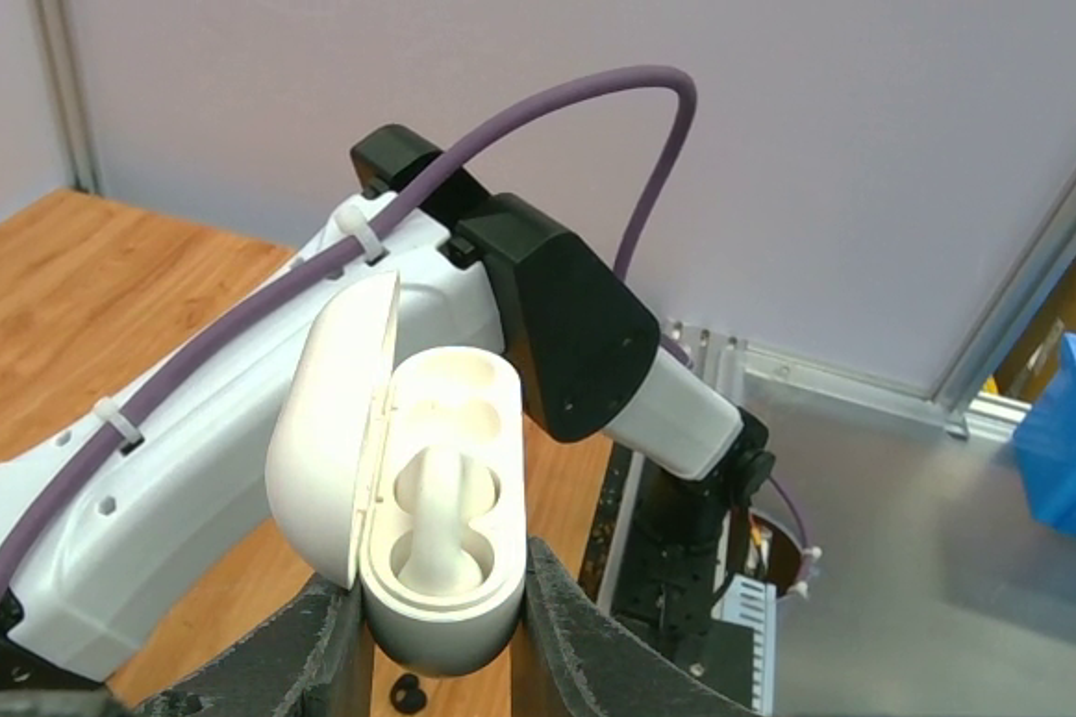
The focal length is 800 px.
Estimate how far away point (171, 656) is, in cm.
51.8
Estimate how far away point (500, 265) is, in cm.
24.9
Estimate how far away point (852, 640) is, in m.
0.58
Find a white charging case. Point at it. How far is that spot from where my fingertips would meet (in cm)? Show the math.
Where the fingertips would meet: pixel (445, 546), depth ≈ 14.9 cm
White charging case: pixel (397, 462), depth ≈ 11.9 cm
Ahead = object depth − fingertip depth = 11.9 − 14.9 = -3.0 cm
Right of the fingertips ≈ -0.7 cm
Down from the fingertips ≈ -1.6 cm
Distance = √(ahead² + right² + down²) = √((-3.0)² + (-0.7)² + (-1.6)²) = 3.5 cm
